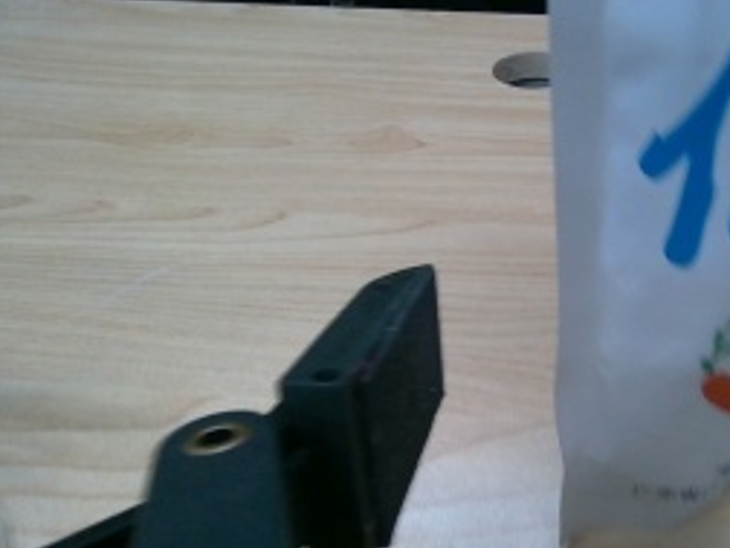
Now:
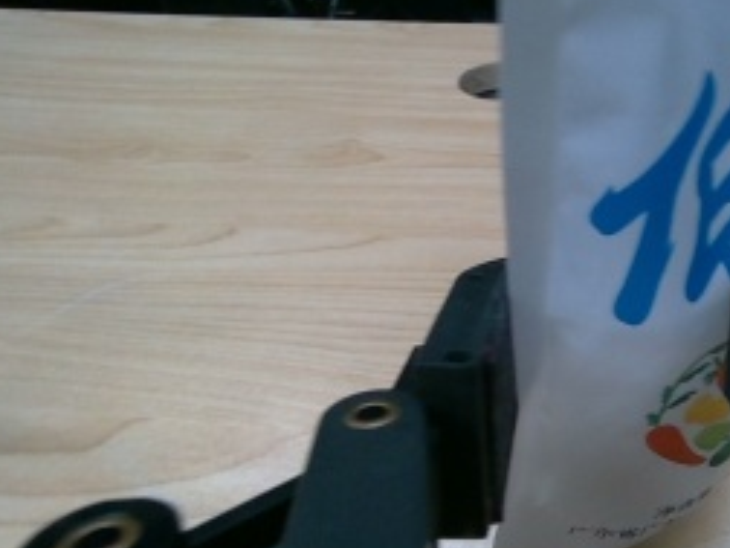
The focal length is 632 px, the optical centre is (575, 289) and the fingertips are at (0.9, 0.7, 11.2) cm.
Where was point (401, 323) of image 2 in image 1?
[461, 305]
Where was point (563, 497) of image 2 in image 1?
[624, 453]
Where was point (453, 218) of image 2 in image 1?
[501, 204]
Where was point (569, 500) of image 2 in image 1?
[630, 456]
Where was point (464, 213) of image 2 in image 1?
[512, 199]
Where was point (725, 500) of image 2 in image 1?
out of view
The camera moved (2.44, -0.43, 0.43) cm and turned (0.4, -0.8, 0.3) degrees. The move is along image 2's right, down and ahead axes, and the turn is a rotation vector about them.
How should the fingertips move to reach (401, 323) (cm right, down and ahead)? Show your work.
In image 1: (461, 305)
Lens distortion: small
Without the rotation = (461, 305) rotated by (-0.4, 0.8, -0.3) degrees = (470, 310)
Parallax in x = 470 - 401 = 69 px
Pixels from centre = 470 - 575 = -105 px
Depth = (focal length * move right - pixels from centre * move ahead) / parallax = (632 * 2.44 - (-105) * 0.43) / 69 = (1542.08 - (-45.15)) / 69 = 1587.23 / 69 = 23.0 cm
Right of the camera = (x - centre x) * depth / focal length = (401 - 575) * 23.0 / 632 = -6.3 cm
Down from the camera = (y - centre y) * depth / focal length = (323 - 289) * 23.0 / 632 = 1.2 cm
Offset = (right, down, depth) - fingertips = (-6.3, 1.2, 23.0) - (0.9, 0.7, 11.2) = (-7.2, 0.5, 11.8) cm
Between the fingers? no
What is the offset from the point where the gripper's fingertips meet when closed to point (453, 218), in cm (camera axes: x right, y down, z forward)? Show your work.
In image 1: (501, 204)
Lens distortion: small
Without the rotation = (501, 204) rotated by (-0.4, 0.8, -0.3) degrees = (510, 209)
Parallax in x = 510 - 453 = 57 px
Pixels from centre = 510 - 575 = -65 px
Depth = (focal length * move right - pixels from centre * move ahead) / parallax = (632 * 2.44 - (-65) * 0.43) / 57 = (1542.08 - (-27.95)) / 57 = 1570.03 / 57 = 27.5 cm
Right of the camera = (x - centre x) * depth / focal length = (453 - 575) * 27.5 / 632 = -5.3 cm
Down from the camera = (y - centre y) * depth / focal length = (218 - 289) * 27.5 / 632 = -3.1 cm
Offset = (right, down, depth) - fingertips = (-5.3, -3.1, 27.5) - (0.9, 0.7, 11.2) = (-6.2, -3.8, 16.3) cm
Between the fingers? no
